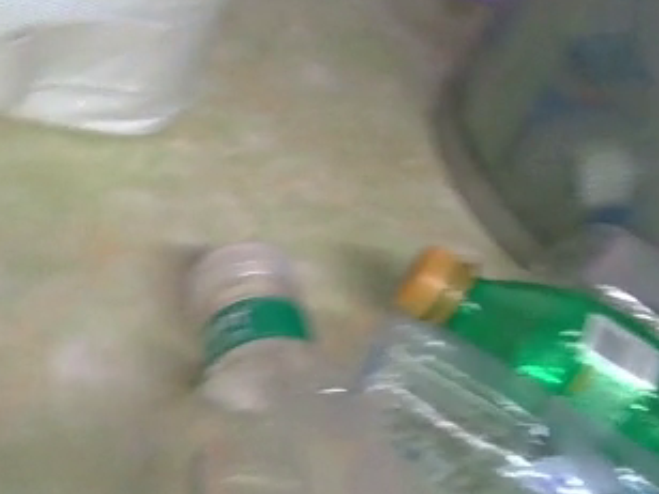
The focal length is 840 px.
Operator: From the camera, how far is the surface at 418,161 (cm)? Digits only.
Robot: 46.6
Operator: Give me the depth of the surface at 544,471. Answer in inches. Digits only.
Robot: 11.3
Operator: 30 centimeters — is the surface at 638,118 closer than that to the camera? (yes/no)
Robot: No.
